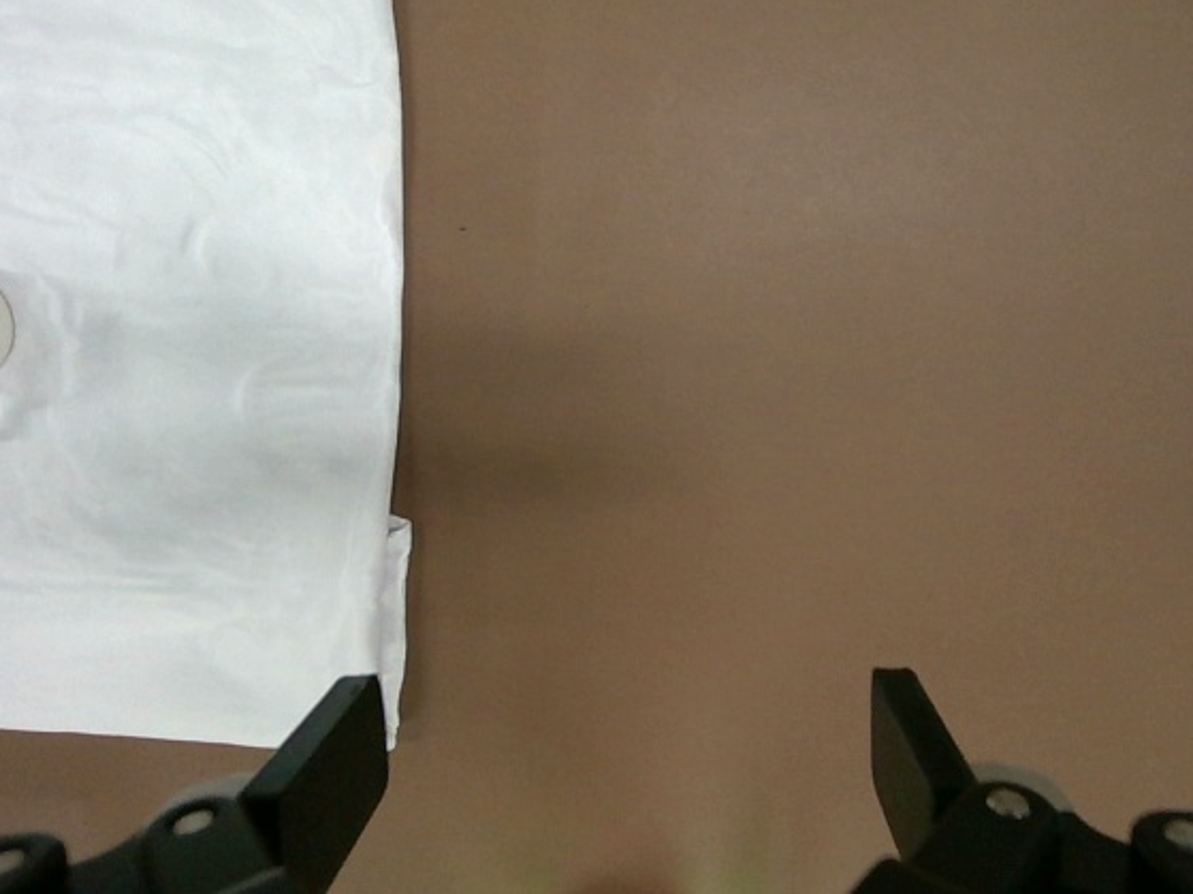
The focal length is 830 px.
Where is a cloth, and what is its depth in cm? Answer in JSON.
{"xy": [201, 553], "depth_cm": 62.3}
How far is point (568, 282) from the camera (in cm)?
61.2
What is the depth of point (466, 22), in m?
0.580
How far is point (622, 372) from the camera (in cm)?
62.3
